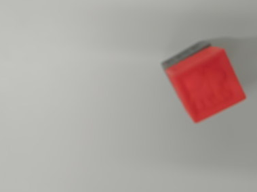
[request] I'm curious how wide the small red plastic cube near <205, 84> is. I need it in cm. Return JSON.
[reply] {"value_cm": 6.0}
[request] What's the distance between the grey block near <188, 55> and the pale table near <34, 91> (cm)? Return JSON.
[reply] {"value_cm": 20.5}
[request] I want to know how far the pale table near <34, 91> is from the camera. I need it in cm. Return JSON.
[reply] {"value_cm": 44.2}
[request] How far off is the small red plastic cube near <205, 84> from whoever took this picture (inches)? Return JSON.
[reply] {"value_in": 13.1}
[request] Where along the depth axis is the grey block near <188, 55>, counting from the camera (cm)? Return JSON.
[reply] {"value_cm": 37.7}
